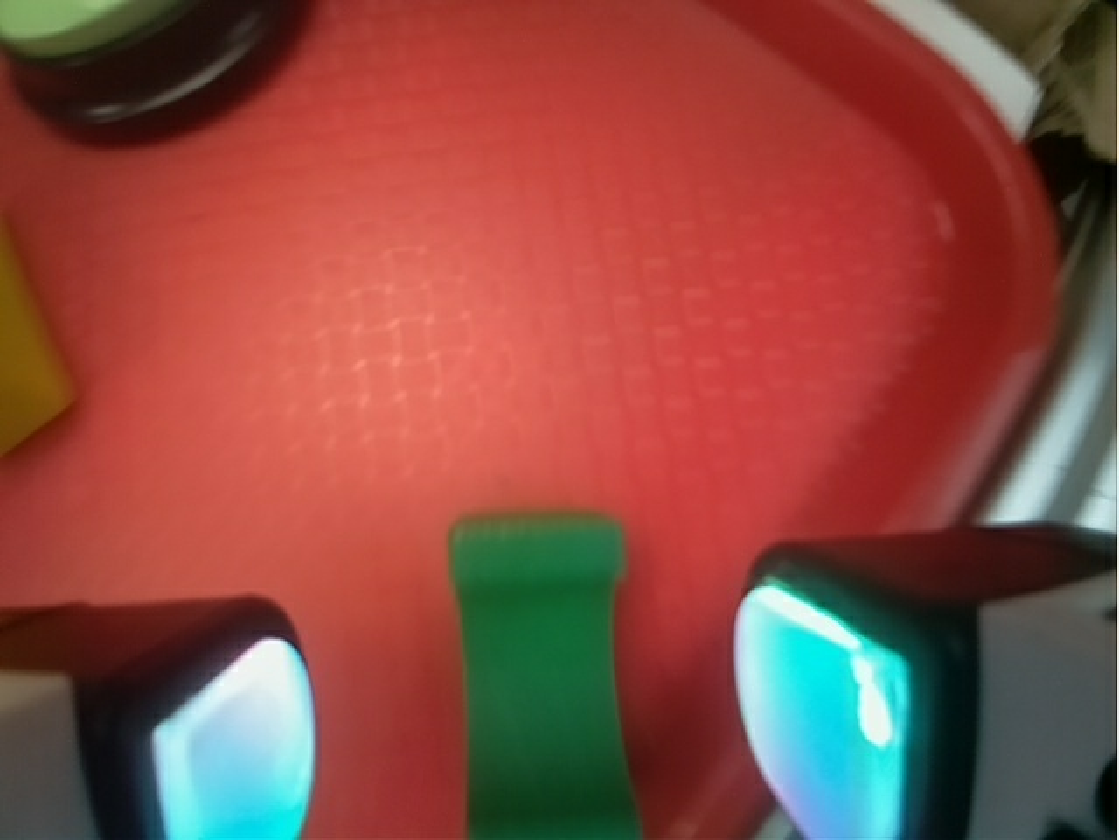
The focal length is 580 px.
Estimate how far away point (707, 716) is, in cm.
12.1
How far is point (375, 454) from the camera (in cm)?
12.8
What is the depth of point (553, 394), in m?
0.130
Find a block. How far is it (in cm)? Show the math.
Pixel: (539, 672)
Edges: (465, 683), (617, 674)
Size in the image = sqrt((617 - 465)^2 + (683 - 674)^2) = 152 px
True size ≈ 2.8 cm
Distance = focal length * true size / size in the image = 580 * 2.8 / 152 = 10.7 cm
